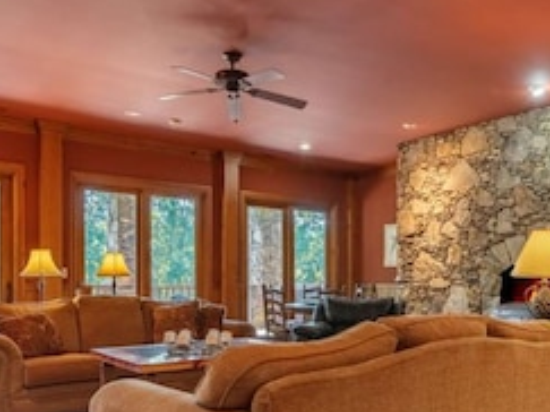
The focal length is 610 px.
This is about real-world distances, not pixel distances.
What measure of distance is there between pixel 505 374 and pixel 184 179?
19.6ft

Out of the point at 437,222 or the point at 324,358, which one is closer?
the point at 324,358

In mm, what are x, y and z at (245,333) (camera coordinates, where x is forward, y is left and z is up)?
(5728, 260, -1224)

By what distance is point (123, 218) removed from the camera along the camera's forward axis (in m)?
7.49

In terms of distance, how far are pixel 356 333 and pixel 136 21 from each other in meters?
2.93

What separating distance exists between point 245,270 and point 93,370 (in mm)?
3762

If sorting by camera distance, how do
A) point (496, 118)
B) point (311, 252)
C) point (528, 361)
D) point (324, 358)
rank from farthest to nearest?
1. point (311, 252)
2. point (496, 118)
3. point (528, 361)
4. point (324, 358)

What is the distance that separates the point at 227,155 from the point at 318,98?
2.54 meters

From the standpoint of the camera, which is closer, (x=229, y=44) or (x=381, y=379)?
(x=381, y=379)

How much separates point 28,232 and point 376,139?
13.0ft

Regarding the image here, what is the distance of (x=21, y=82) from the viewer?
554 centimetres

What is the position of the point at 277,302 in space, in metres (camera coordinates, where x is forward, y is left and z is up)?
(7.26, -0.05, -1.17)

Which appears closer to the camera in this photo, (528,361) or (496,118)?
(528,361)

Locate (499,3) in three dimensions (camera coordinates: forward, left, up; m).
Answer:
(3.69, -1.33, 1.17)

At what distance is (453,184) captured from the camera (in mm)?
6720

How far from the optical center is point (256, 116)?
6.50m

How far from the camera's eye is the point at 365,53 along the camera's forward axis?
4570 mm

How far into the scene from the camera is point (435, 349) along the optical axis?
1982 mm

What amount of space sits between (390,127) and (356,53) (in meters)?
2.30

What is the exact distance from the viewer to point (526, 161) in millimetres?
5938

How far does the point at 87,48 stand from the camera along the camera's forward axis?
467 cm

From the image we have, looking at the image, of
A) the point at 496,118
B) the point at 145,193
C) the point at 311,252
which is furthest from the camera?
the point at 311,252

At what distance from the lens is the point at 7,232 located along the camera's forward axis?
6711 millimetres
